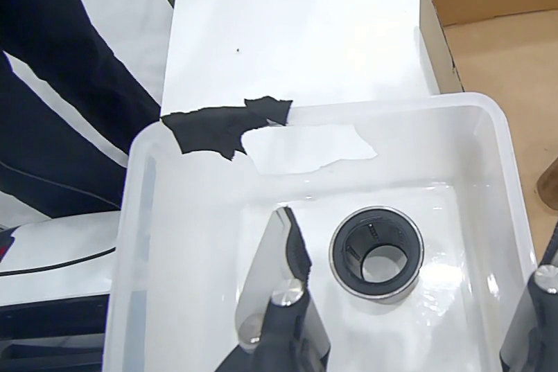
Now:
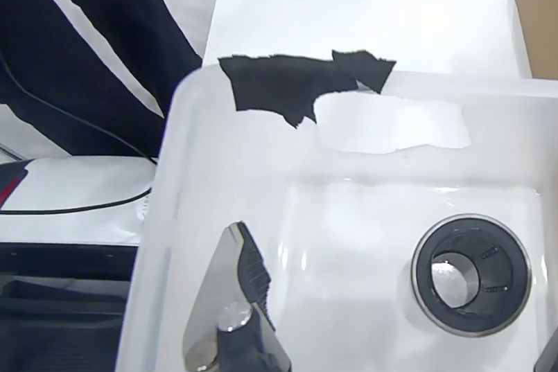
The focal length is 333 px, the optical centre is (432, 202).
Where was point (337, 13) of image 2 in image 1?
[270, 61]
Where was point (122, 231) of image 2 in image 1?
[108, 280]
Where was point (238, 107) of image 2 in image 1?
[183, 150]
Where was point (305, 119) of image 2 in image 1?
[236, 153]
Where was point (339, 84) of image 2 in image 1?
[254, 123]
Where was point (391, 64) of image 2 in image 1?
[289, 102]
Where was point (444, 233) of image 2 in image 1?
[354, 225]
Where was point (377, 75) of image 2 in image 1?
[280, 112]
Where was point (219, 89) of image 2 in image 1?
[165, 140]
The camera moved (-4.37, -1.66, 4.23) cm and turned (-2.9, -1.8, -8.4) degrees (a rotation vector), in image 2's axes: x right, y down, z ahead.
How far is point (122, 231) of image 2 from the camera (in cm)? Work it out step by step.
In image 1: (108, 280)
Lens distortion: too large to triangulate
Depth ≈ 41.6 cm
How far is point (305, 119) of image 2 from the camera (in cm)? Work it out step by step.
In image 1: (236, 153)
Lens distortion: small
With the camera's turn undone = (236, 153) rotated by (2.9, 1.8, 8.4) degrees = (258, 109)
Parallax in x = 258 - 305 = -47 px
Pixels from centre = 258 - 432 = -174 px
Depth = (focal length × move right - pixels from centre × move ahead) / parallax = (333 × (-4.37) - (-174) × 4.23) / (-47) = (-1455.21 - (-736.02)) / (-47) = -719.19 / (-47) = 15.3 cm
